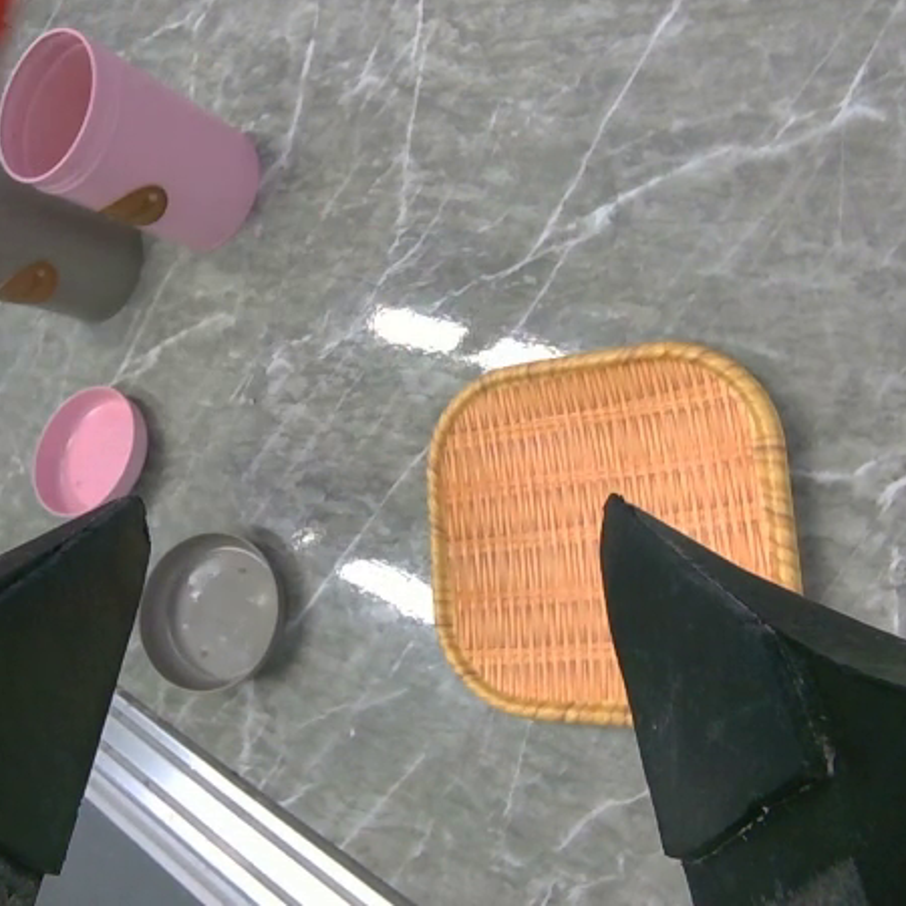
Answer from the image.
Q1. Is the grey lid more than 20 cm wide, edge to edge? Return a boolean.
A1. false

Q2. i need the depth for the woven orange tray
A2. about 42.6 cm

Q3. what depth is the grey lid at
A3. about 58.2 cm

